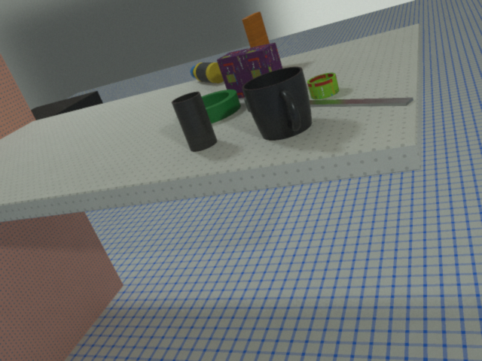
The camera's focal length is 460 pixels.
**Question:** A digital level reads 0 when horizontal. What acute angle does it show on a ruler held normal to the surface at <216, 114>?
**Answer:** 0 degrees

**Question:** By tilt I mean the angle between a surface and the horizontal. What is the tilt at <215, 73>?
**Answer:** 90 degrees

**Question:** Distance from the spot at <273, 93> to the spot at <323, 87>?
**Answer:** 5.5 in

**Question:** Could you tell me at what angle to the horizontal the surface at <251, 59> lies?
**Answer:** 90 degrees

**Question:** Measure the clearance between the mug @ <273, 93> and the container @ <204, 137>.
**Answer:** 2.5 in

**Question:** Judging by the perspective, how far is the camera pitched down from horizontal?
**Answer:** 23 degrees

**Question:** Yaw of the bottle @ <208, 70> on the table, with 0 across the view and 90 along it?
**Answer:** 60 degrees

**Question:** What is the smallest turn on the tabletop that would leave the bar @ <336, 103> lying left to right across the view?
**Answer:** 47 degrees

